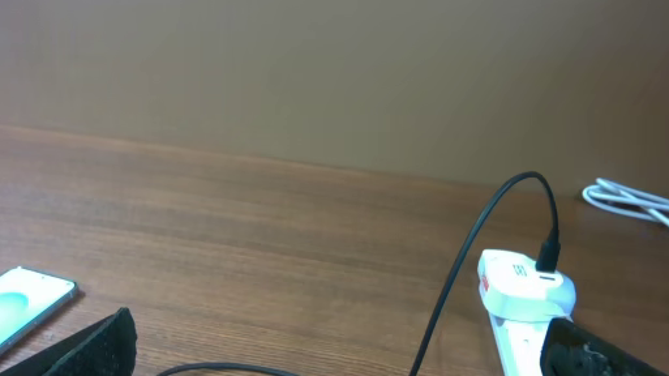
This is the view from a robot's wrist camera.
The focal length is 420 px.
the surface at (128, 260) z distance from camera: 39.8 cm
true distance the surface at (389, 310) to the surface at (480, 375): 8.9 cm
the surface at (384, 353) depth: 32.8 cm
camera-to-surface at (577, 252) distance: 48.0 cm
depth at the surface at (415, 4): 53.4 cm
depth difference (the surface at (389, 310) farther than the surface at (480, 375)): 5.5 cm
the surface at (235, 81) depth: 60.4 cm
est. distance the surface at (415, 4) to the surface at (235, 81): 26.7 cm
